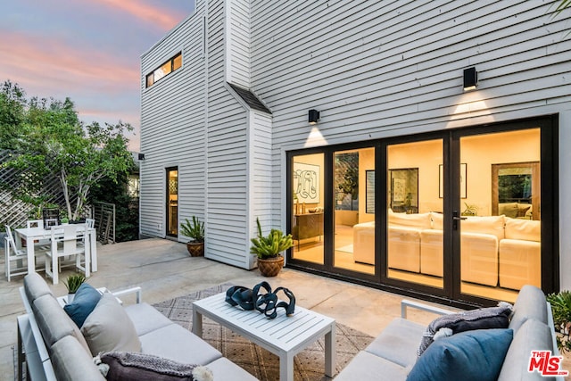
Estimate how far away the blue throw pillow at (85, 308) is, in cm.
154.2
